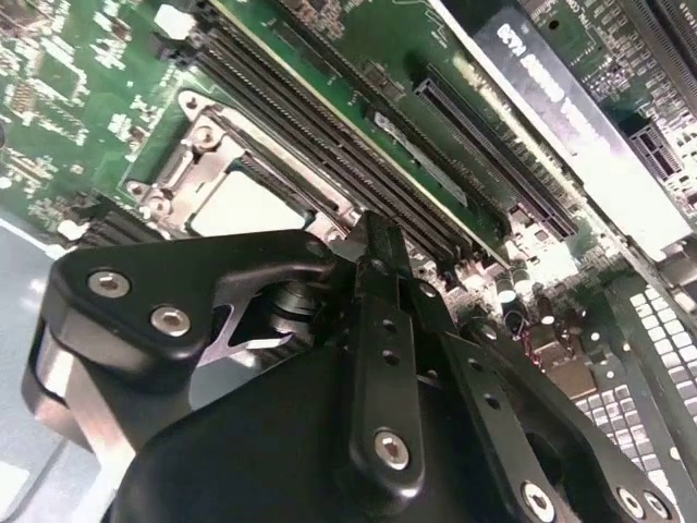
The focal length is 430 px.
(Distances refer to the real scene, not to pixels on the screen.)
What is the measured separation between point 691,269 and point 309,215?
138 mm

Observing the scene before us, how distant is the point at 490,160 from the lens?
162 millimetres

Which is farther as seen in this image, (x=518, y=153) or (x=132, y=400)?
(x=518, y=153)

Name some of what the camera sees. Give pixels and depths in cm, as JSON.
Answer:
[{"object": "expansion card", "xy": [577, 121], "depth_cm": 8.9}]

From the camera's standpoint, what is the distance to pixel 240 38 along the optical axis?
154 mm

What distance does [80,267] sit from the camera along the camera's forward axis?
7.1 centimetres

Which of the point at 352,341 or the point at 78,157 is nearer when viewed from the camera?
the point at 352,341

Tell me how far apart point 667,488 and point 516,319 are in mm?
84

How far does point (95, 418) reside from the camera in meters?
0.067

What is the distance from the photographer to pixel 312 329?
113mm

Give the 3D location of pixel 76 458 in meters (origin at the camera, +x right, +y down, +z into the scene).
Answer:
(-0.118, 0.087, 0.187)

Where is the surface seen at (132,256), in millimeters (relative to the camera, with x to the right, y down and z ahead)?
(-39, 0, 79)

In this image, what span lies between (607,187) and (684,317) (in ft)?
0.170

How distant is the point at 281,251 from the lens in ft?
0.338

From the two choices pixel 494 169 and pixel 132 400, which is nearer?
pixel 132 400

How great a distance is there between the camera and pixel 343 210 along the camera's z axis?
195 millimetres

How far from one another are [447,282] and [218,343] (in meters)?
0.125

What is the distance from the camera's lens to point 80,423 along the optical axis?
0.071 m
